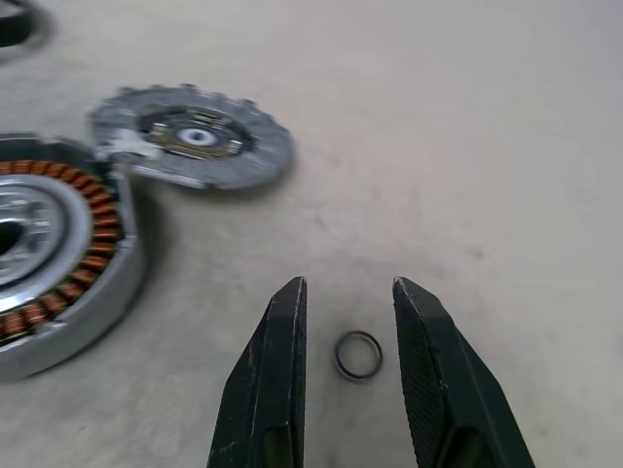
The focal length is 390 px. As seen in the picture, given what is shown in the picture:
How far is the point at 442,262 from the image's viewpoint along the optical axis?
164 millimetres

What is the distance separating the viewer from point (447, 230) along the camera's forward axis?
175 mm

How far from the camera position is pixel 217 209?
0.553 feet

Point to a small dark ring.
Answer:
[357, 353]

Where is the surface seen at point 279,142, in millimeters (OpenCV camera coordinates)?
(-12, -43, 180)

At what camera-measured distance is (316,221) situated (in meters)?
0.17

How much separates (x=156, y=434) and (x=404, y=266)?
0.11 m

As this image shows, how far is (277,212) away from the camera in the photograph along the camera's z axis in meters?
0.17

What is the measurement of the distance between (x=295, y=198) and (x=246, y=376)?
11.8 centimetres

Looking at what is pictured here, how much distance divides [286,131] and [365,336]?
0.344 feet

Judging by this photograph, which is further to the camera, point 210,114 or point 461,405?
point 210,114

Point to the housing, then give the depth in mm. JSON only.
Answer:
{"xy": [58, 253], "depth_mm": 118}

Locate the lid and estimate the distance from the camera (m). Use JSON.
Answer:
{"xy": [192, 134], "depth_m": 0.175}

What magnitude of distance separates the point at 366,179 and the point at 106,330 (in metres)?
0.13

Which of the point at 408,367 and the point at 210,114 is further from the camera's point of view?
the point at 210,114

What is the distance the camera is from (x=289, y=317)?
7.9 centimetres

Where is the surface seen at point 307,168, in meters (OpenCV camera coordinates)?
(0.001, -0.033, 0.188)

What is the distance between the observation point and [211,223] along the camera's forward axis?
0.538ft

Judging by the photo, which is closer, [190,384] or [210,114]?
[190,384]

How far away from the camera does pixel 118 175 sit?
0.14m
